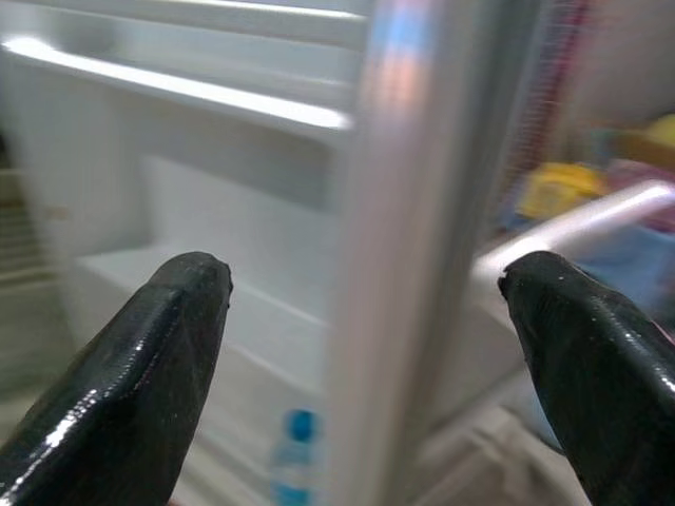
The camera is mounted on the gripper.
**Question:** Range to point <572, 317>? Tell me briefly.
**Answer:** The camera sees point <572, 317> at a depth of 7.4 centimetres.

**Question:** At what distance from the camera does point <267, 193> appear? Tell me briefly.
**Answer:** From the lens, point <267, 193> is about 34.6 centimetres away.

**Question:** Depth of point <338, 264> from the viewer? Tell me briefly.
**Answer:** The range from the camera to point <338, 264> is 22.4 centimetres.

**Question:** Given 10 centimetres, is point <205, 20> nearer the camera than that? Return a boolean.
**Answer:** False

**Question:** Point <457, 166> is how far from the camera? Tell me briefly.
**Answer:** From the lens, point <457, 166> is about 23.3 centimetres away.

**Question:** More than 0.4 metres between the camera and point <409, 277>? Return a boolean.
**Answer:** False

